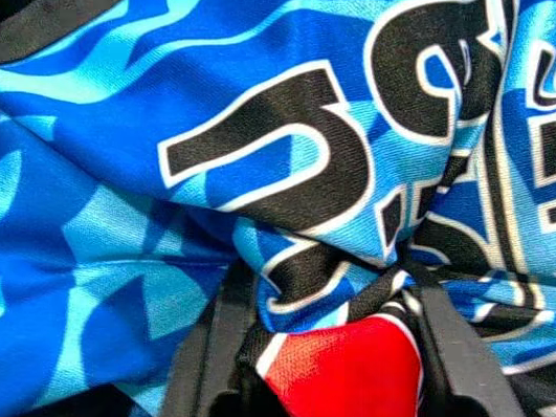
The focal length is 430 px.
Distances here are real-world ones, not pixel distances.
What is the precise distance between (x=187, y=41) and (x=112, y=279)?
5.2cm

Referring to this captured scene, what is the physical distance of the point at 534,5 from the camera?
9.0 centimetres

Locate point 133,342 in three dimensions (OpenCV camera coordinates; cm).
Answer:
(-3.0, 2.7, 8.8)

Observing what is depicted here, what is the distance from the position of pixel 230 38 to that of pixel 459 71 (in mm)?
46

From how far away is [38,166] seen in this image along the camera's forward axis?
0.301 ft

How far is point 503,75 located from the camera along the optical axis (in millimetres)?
91

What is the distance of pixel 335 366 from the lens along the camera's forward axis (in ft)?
0.22

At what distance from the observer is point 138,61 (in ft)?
0.29

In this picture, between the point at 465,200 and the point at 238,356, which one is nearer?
the point at 238,356

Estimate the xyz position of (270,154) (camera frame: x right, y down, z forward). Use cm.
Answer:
(-0.1, -1.0, 7.6)

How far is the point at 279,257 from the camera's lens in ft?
0.25

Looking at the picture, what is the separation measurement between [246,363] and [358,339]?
1.8 cm

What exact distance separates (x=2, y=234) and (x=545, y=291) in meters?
0.12

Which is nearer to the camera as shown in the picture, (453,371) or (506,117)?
(453,371)

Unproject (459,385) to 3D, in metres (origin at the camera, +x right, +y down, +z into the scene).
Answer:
(0.028, 0.027, 0.066)

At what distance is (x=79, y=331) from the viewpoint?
0.08m

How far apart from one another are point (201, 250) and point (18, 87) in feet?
0.18

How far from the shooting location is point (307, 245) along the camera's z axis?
0.252 ft

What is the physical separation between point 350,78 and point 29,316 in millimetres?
77

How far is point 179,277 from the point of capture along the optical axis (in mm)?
94
